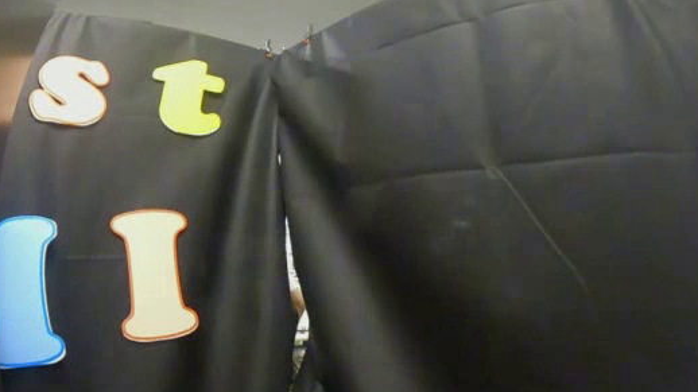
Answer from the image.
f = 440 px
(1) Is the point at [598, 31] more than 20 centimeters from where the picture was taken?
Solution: Yes.
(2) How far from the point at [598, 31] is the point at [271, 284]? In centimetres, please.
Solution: 93.2
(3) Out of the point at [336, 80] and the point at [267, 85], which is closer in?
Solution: point at [336, 80]
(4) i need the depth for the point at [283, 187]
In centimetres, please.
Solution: 112.5
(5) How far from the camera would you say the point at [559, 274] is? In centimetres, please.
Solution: 54.4
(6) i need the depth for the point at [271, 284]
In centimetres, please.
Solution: 102.4
